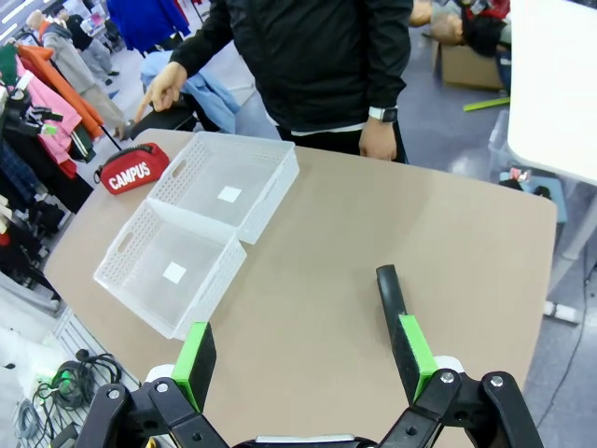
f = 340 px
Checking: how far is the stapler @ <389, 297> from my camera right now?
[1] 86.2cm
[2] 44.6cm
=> [2] 44.6cm
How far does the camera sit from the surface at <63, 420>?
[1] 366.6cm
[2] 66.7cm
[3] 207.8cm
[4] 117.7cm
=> [2] 66.7cm
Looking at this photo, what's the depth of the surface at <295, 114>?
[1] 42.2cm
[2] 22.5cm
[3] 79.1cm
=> [3] 79.1cm
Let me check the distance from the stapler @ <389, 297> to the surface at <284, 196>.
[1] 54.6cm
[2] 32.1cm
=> [2] 32.1cm
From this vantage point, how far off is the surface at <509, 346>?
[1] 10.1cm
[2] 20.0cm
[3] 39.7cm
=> [3] 39.7cm
